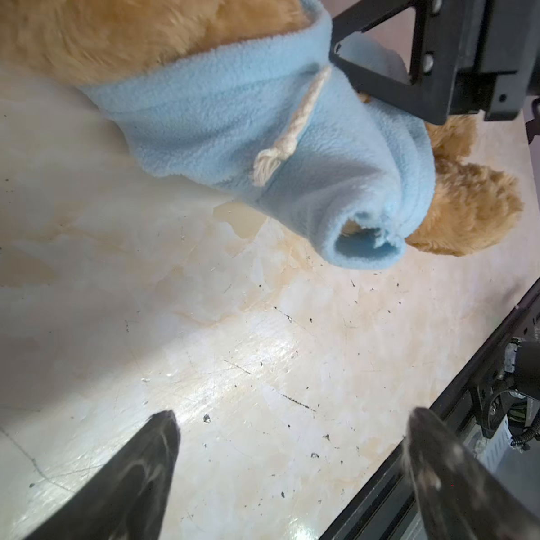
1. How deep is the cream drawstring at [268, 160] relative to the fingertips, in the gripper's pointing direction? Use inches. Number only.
2.0
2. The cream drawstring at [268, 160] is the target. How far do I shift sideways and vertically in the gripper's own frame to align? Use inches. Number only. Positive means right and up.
[-0.2, 2.7]
